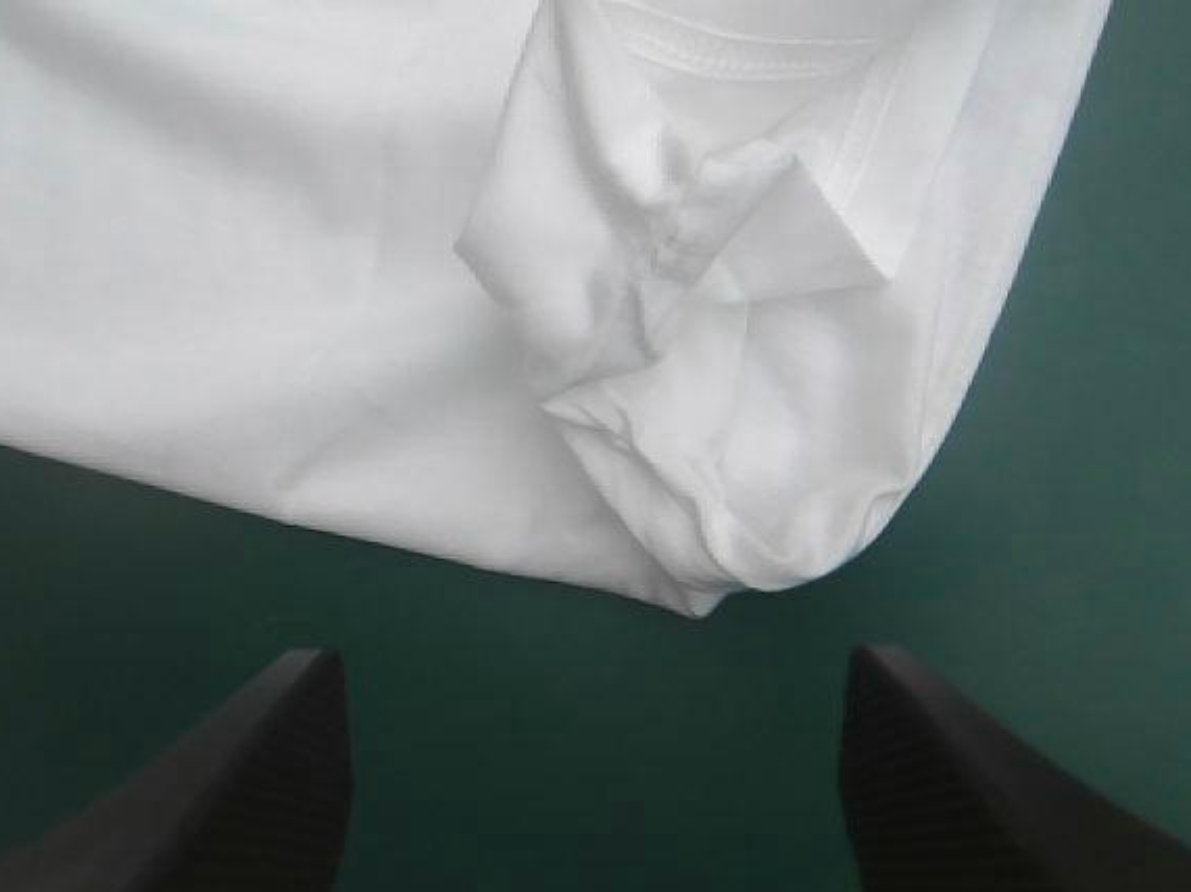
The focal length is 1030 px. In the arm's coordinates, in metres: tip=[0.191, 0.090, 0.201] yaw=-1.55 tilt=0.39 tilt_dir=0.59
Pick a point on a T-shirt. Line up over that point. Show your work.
T-shirt: at (724, 524)
Going straight down, the gripper lands at: (682, 586)
Gap right in the image ≈ 0.009 m
Gap up in the image ≈ 0.014 m
Image right, in the arm's axes = (cos(yaw), sin(yaw)) = (cos(-1.55), sin(-1.55)) = (0.021, -1.000)
Image up, in the arm's axes = (-sin(yaw), cos(yaw)) = (1.000, 0.021)
Move = gap right × image right + gap up × image up = 0.009 × (0.021, -1.000) + 0.014 × (1.000, 0.021) = (0.014, -0.009) m
Target = tip + move = (0.191, 0.090) + (0.014, -0.009) = (0.205, 0.081) m
Length of the move = √(0.014² + (-0.009)²) = 0.017 m
Lined up already (within 0.02 m)? 0.017 < 0.02, so yes
